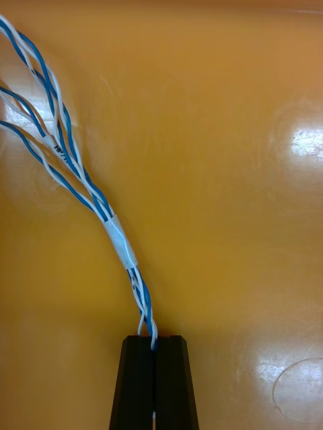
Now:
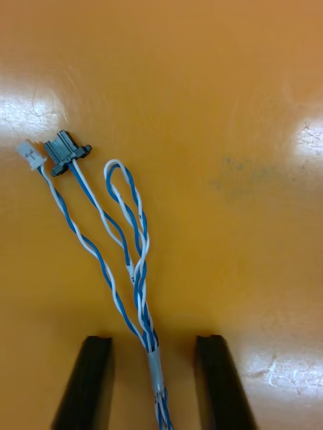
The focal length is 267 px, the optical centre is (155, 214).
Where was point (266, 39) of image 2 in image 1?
out of view
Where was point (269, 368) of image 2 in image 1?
out of view
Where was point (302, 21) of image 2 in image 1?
out of view
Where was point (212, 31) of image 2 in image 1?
out of view
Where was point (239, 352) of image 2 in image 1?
out of view
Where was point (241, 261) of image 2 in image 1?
out of view
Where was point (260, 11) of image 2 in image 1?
out of view
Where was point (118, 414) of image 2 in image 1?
out of view
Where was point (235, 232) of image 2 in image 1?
out of view
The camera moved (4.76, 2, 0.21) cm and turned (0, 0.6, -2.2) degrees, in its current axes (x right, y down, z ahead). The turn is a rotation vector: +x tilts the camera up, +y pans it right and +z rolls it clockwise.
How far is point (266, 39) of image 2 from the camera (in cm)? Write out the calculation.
Match in image 1: out of view, so can't triangulate
Depth by eye ≈ 8.2 cm
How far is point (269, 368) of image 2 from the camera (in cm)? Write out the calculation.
Match in image 1: out of view, so can't triangulate
Depth by eye ≈ 10.7 cm
